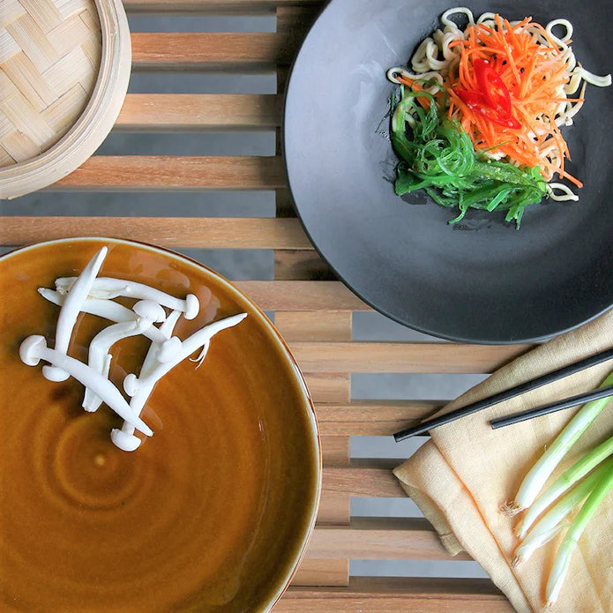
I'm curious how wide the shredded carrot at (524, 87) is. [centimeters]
about 7.6 cm
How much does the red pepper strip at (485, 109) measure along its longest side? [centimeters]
about 4.5 cm
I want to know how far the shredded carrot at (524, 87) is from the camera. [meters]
about 0.603 m
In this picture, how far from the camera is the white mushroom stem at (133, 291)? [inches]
about 23.6 in
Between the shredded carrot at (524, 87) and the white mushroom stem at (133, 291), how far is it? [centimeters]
about 26.3 cm
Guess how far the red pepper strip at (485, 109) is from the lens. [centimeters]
about 60.2 cm
